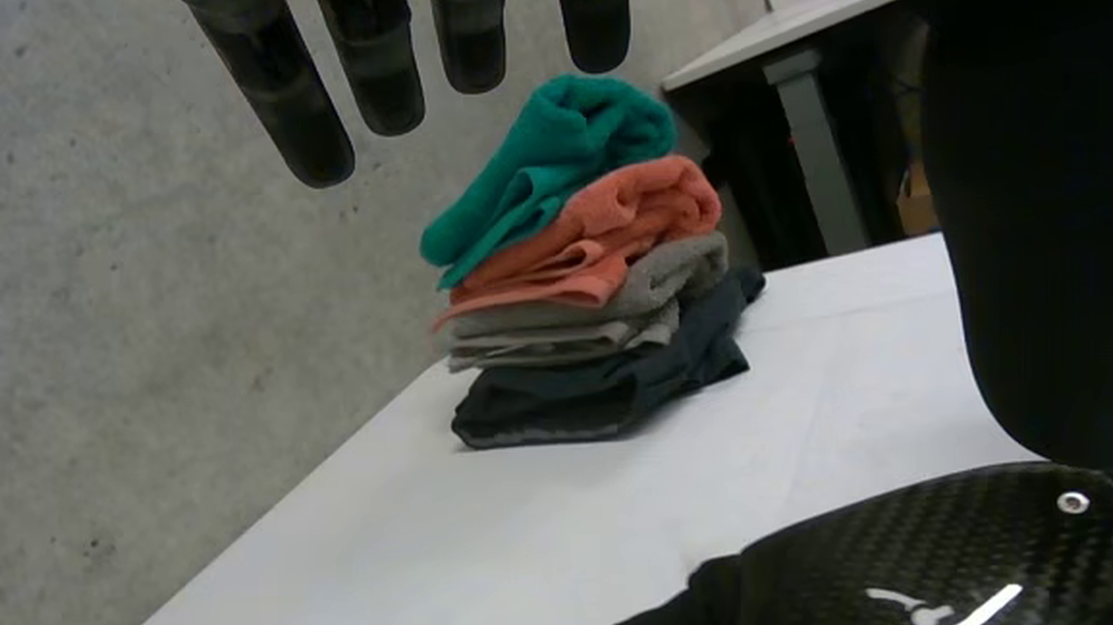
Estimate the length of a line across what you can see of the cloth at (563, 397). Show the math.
True size ≈ 24.4 cm
Edges: (461, 439), (733, 329)
Apparent size = √((733 − 461)² + (439 − 329)²) = 293 px
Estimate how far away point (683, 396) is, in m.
0.578
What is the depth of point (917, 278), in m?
0.601
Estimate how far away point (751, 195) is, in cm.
193.5
